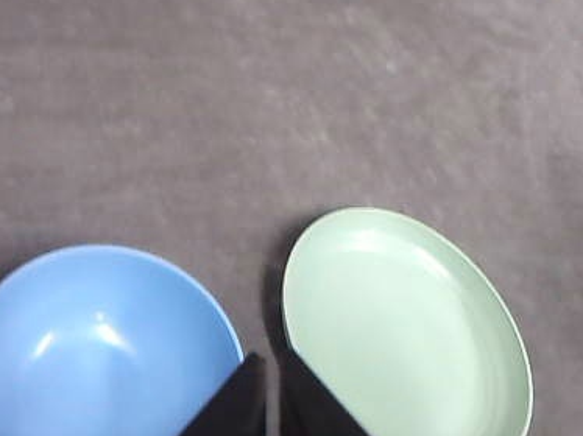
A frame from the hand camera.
Measured from the camera, the point at (55, 214) is 43 cm away.
Of the point at (526, 25) and the point at (370, 374), the lower depth value goes to the point at (370, 374).
From where the picture was taken, the point at (145, 24) is about 57 cm away.
distance from the point at (526, 25) to the point at (370, 374) is roughly 62 cm
The camera depth at the point at (512, 432) is 48 cm.
The z-distance from the camera to the point at (424, 41) is 77 cm.
The vector from the point at (55, 214) to the point at (424, 41) has a length of 49 cm.
